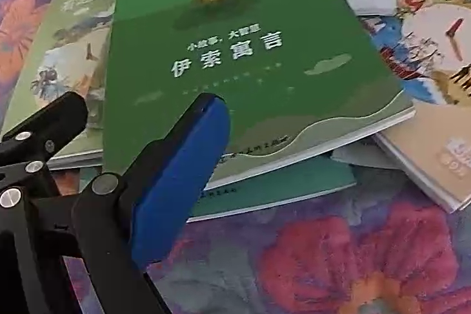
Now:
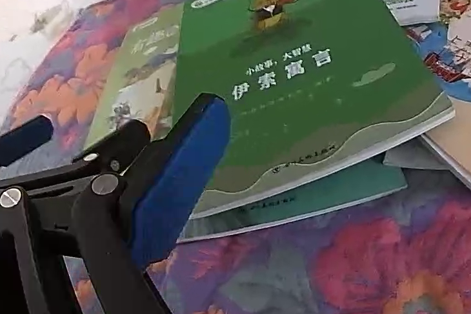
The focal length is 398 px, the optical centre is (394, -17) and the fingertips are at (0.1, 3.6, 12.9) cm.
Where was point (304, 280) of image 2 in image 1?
[249, 279]
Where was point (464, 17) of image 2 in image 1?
[419, 14]
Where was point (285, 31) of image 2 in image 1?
[232, 7]
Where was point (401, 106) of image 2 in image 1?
[357, 101]
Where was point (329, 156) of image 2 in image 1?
[280, 148]
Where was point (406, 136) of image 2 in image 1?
[363, 132]
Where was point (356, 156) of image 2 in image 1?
[309, 151]
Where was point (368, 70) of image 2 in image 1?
[321, 59]
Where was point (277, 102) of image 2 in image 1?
[221, 83]
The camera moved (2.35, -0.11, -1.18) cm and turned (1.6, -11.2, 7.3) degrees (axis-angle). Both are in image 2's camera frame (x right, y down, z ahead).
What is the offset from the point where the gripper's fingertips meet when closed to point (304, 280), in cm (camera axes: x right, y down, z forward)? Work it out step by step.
Same point in image 1: (249, 279)
Lens distortion: too large to triangulate
Depth by eye ≈ 15.6 cm
Right of the camera ≈ -4.5 cm
Down from the camera ≈ 15.0 cm
Offset = (right, down, depth) - fingertips = (-4.5, 15.0, 15.6) - (0.1, 3.6, 12.9) = (-4.6, 11.4, 2.7) cm
Between the fingers? no
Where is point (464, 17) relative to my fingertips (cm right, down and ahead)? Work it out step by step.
Same point in image 1: (419, 14)
Lens distortion: small
Corrected for the turn = (419, 14) rotated by (-1.6, 11.2, -7.3) degrees = (504, 18)
Shift in x = 504 - 464 = 40 px
Pixels from centre = 504 - 394 = 110 px
Depth = (focal length * move right - pixels from centre * move ahead) / shift = (398 * 2.35 - 110 * (-1.18)) / 40 = (935.3 - (-129.8)) / 40 = 1065.1 / 40 = 26.6 cm
Right of the camera = (x - centre x) * depth / focal length = (464 - 394) * 26.6 / 398 = 4.7 cm
Down from the camera = (y - centre y) * depth / focal length = (17 - (-17)) * 26.6 / 398 = 2.3 cm
Offset = (right, down, depth) - fingertips = (4.7, 2.3, 26.6) - (0.1, 3.6, 12.9) = (4.6, -1.3, 13.7) cm
Between the fingers? no
